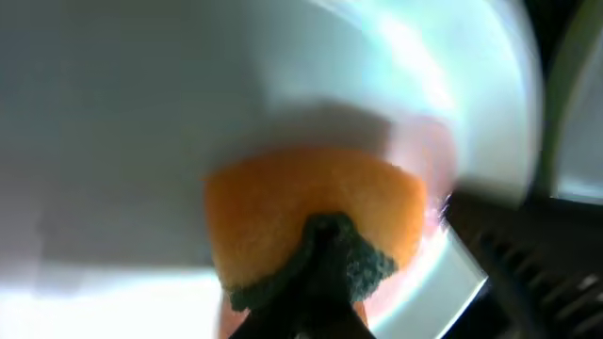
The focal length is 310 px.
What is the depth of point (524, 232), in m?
0.089
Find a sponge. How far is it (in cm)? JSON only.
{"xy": [294, 184], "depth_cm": 8.6}
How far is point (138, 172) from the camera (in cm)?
8.0
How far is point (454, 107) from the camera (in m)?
0.098
